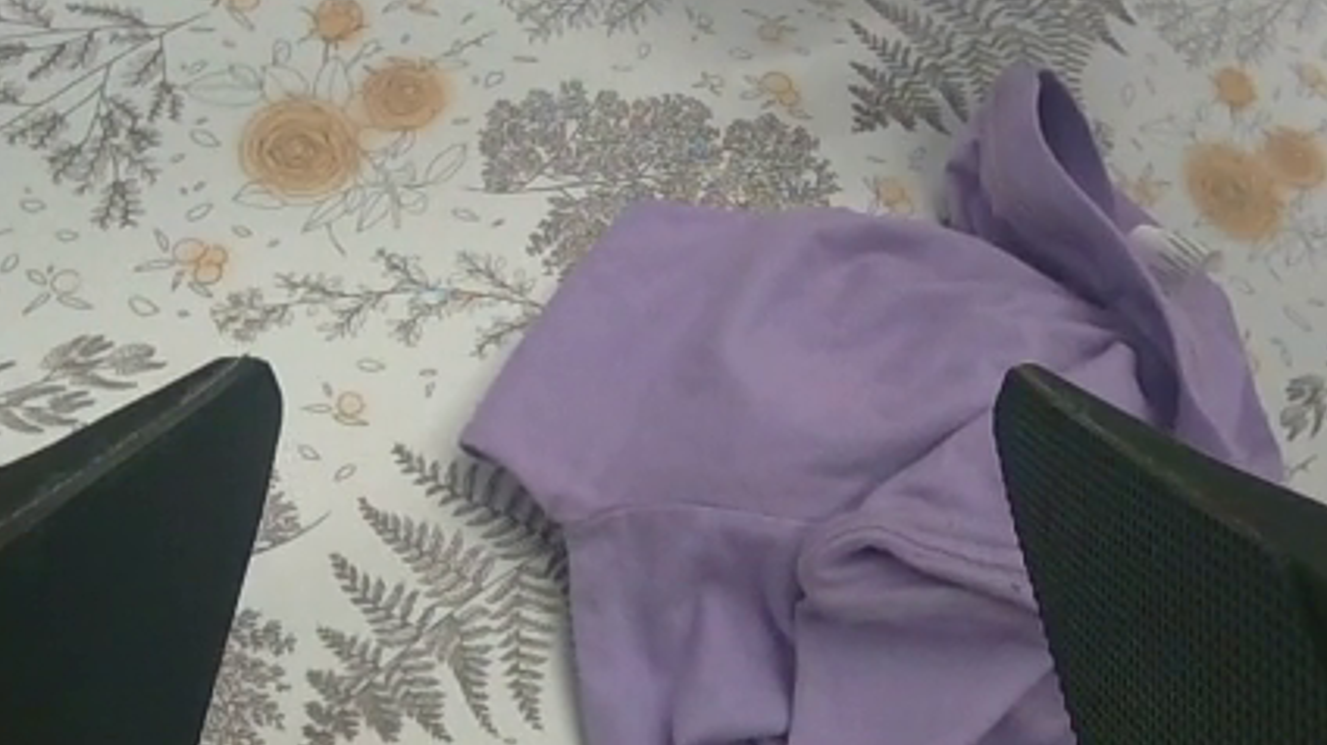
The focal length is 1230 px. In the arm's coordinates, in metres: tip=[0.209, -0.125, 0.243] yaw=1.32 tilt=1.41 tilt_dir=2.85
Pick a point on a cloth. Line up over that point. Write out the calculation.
Cloth: at (743, 411)
Where the gripper would land: (433, 702)
Error right in the picture ≈ 0.075 m
Error up in the picture ≈ 0.072 m
Picture right, in the arm's axes = (cos(yaw), sin(yaw)) = (cos(1.32), sin(1.32)) = (0.248, 0.969)
Picture up, in the arm's axes = (-sin(yaw), cos(yaw)) = (-0.969, 0.248)
Move = error right × picture right + error up × picture up = 0.075 × (0.248, 0.969) + 0.072 × (-0.969, 0.248) = (-0.051, 0.091) m
New position = tip + move = (0.209, -0.125) + (-0.051, 0.091) = (0.158, -0.034) m
Length of the move = √((-0.051)² + 0.091²) = 0.104 m
Lined up already (within 0.02 m)? 0.104 ≥ 0.02, so no
